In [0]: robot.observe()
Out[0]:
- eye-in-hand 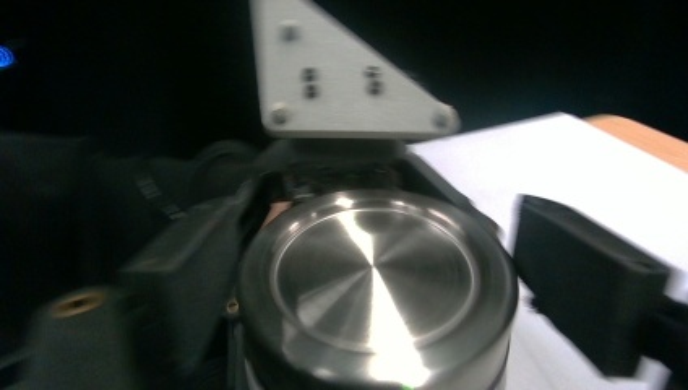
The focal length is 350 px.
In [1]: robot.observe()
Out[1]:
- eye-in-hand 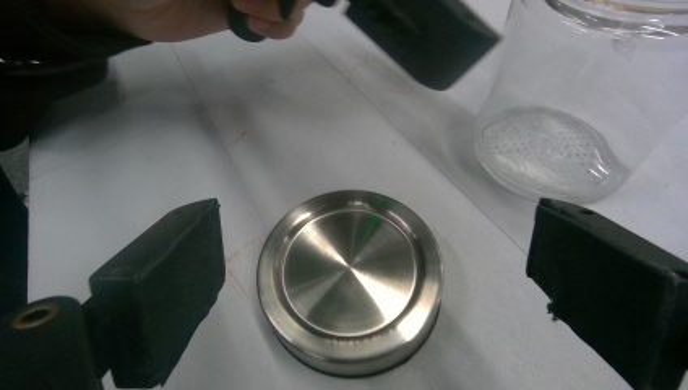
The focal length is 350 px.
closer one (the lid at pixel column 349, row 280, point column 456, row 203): The lid at pixel column 349, row 280.
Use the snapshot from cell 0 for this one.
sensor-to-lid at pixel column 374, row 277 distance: 79mm.
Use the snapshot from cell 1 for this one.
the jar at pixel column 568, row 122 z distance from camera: 199mm.
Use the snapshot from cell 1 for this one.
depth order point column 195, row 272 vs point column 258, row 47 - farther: Point column 258, row 47.
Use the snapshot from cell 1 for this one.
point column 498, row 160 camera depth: 186mm.
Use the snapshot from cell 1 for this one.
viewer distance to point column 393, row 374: 128mm.
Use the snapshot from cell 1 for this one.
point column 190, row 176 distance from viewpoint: 191mm.
